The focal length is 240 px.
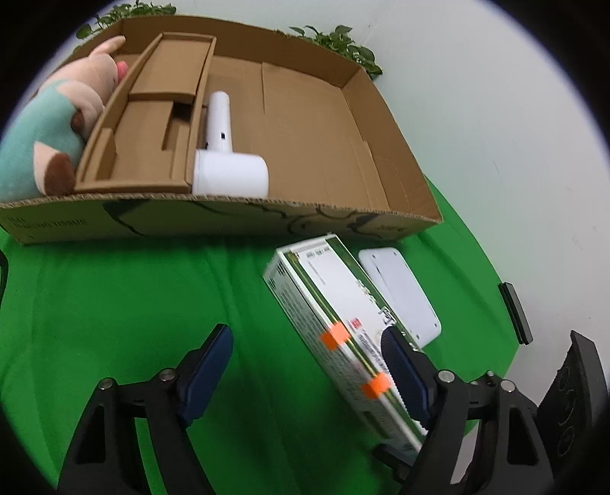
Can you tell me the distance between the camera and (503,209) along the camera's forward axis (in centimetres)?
43.9

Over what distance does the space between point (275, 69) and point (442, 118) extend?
57.5cm

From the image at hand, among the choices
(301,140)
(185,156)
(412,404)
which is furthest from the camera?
(301,140)

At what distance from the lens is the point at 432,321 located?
0.660 ft

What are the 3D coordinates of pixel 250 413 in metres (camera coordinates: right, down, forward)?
(-0.034, 0.094, 0.120)

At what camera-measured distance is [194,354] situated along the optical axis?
0.082m

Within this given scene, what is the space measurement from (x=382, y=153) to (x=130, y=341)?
369 millimetres

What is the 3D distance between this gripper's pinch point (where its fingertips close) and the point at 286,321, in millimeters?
41

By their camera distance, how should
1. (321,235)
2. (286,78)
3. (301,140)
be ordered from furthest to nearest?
(286,78), (301,140), (321,235)

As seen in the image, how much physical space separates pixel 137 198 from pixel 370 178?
0.943ft

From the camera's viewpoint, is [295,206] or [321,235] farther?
[321,235]

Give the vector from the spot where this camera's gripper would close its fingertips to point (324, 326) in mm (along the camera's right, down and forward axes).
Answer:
(12, 5, 12)

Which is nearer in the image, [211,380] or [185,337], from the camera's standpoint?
[211,380]

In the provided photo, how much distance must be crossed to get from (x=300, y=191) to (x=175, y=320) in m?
0.171

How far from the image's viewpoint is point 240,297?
16.3 centimetres

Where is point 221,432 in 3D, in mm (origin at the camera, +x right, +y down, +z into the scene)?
(-50, 101, 105)

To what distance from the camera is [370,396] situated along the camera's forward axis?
12.9cm

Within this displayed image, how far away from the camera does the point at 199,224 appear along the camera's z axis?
149 millimetres

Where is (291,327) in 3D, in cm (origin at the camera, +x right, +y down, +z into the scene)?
(-1.0, 4.8, 16.7)

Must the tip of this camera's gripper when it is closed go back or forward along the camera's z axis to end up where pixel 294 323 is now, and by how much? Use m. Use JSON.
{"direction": "forward", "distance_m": 0.036}

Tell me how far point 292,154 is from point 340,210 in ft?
0.402

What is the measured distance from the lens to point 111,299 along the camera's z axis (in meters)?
0.117

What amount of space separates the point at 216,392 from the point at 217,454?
41 mm

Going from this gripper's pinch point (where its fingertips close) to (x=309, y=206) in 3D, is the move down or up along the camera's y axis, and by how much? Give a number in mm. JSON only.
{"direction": "up", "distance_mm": 72}

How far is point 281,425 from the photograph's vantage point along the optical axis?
123 millimetres

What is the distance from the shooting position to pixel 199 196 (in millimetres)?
119

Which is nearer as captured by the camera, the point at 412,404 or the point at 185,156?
the point at 412,404
